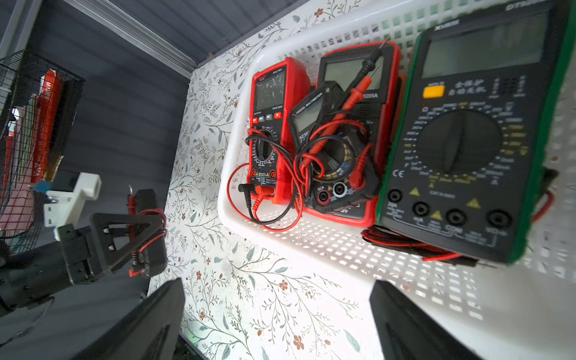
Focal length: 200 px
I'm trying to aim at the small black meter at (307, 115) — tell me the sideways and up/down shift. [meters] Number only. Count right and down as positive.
[0.029, -0.045]
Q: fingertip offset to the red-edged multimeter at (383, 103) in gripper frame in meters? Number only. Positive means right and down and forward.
[0.107, -0.058, 0.157]
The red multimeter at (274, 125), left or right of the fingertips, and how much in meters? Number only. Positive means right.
-0.008
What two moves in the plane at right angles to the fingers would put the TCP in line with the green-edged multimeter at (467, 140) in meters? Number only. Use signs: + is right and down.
[0.129, -0.046]
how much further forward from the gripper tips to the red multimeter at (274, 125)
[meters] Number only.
0.203
